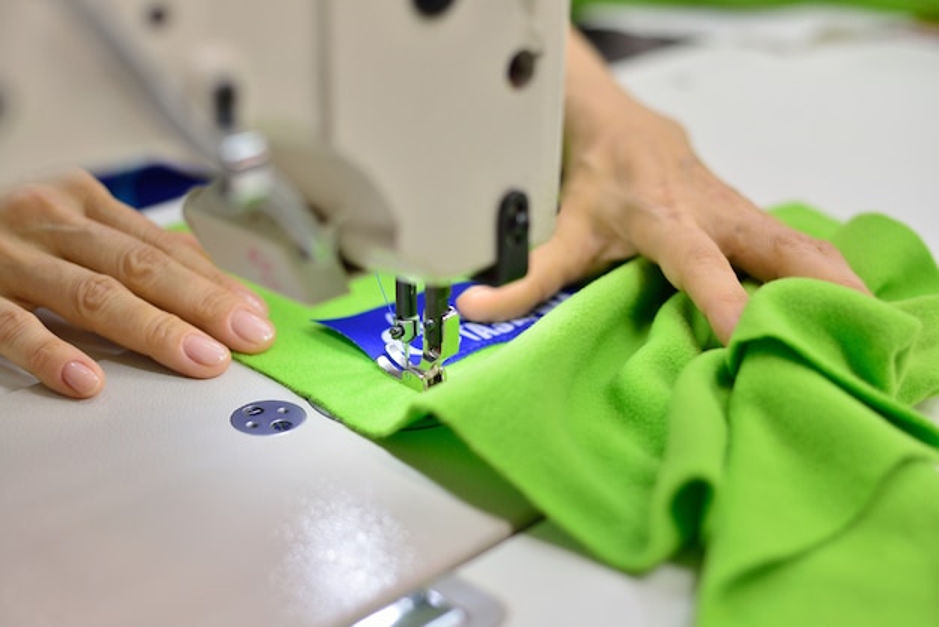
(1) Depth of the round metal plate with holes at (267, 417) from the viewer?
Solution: 56.6 cm or so.
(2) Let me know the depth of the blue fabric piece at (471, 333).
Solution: Around 60.8 cm.
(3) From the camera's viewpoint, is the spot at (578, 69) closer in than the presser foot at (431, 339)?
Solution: No
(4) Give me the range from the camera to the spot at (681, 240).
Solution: Around 60.9 cm.
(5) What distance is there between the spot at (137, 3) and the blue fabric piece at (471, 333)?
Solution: Close to 20.4 cm.
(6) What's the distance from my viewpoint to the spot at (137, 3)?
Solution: I'd estimate 44.3 cm.
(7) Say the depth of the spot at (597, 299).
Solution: About 58.3 cm from the camera.
